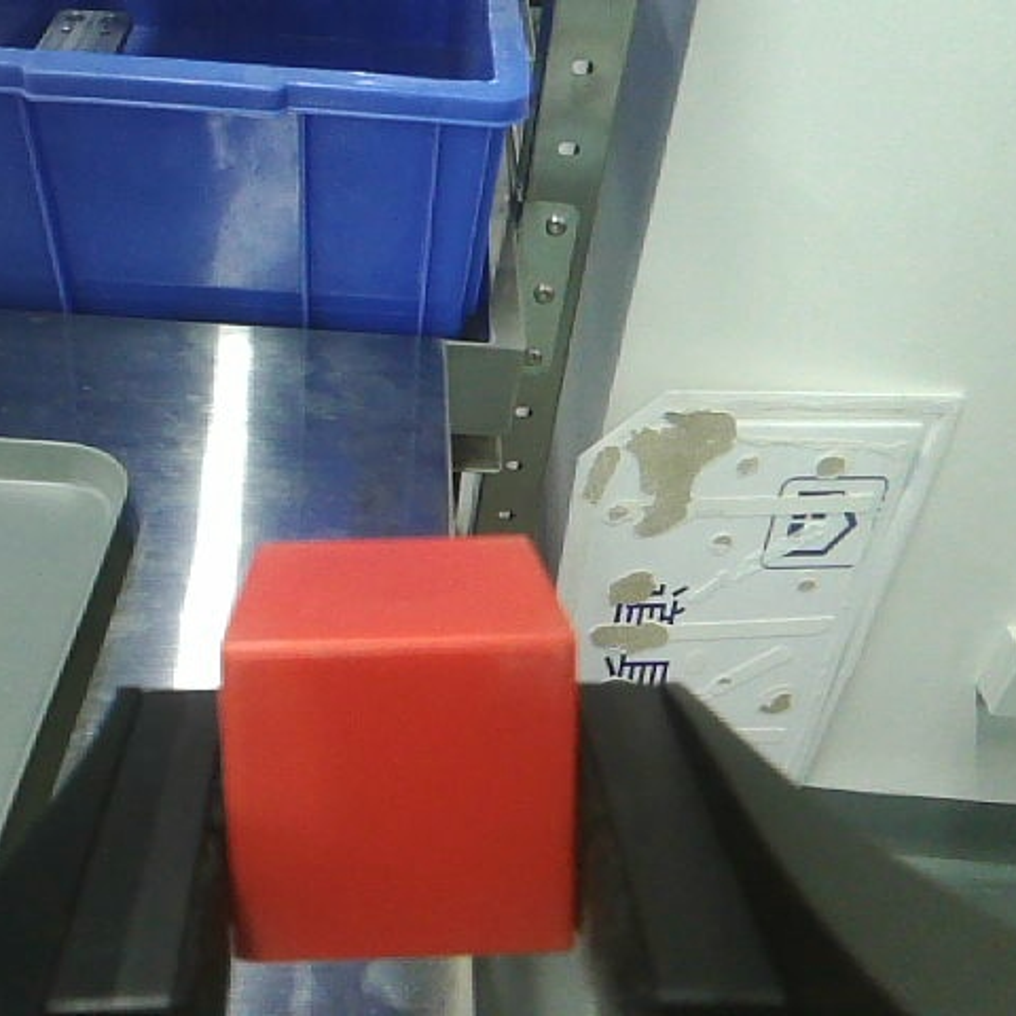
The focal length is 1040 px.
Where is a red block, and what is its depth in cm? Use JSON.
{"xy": [401, 697], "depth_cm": 9.6}
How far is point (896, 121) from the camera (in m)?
0.740
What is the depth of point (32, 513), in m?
0.427
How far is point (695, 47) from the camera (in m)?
0.718
